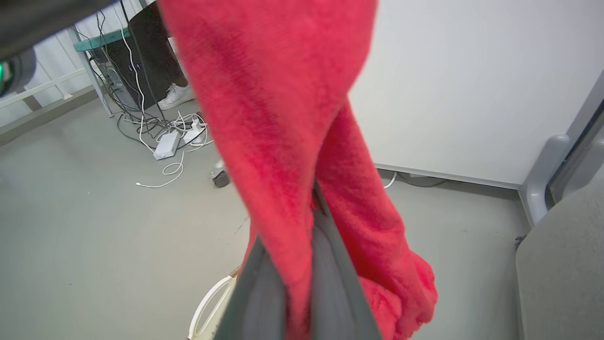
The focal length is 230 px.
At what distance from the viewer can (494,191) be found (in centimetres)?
67.6

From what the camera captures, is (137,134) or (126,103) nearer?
(137,134)

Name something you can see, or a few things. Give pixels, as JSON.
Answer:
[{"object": "cloth", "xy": [273, 94]}]

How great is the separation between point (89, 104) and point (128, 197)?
190.1 cm

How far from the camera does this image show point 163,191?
3.072 ft

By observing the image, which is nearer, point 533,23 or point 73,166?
point 533,23

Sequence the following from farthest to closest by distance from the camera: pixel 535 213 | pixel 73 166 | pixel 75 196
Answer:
pixel 73 166
pixel 75 196
pixel 535 213

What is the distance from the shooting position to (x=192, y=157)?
1.089m

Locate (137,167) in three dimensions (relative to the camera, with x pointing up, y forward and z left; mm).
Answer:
(9, 1104, 783)

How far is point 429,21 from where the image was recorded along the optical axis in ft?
1.475

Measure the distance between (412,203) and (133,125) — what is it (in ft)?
5.609

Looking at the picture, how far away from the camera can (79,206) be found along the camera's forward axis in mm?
964

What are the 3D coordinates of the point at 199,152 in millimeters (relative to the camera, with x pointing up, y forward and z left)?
(81, 1112, 480)

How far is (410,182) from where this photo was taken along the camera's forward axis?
29.69 inches

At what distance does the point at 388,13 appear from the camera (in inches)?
18.55

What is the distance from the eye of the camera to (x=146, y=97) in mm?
1558

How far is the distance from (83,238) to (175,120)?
821 mm

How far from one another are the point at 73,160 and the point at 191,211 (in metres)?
1.070
